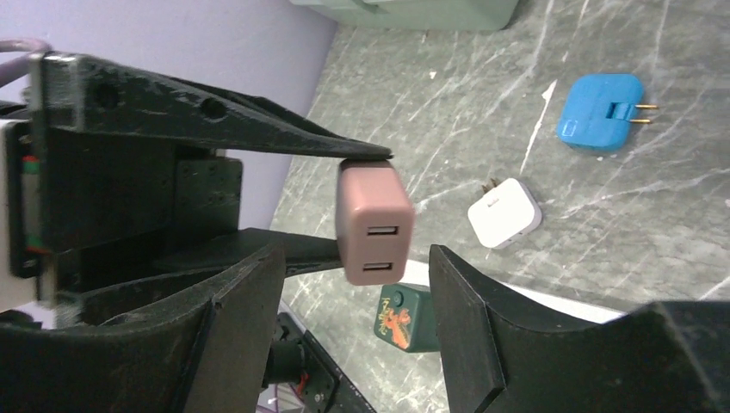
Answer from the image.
Query: Judging by the photo, are the gripper fingertips left of the blue two-pin plug or right of it?
Result: left
Query: In this photo, which way must the blue two-pin plug travel vertically to reach the brown USB adapter: up or down?
Result: down
Query: Answer right or left: where is the brown USB adapter relative to the blue two-pin plug in the photo?
Result: left
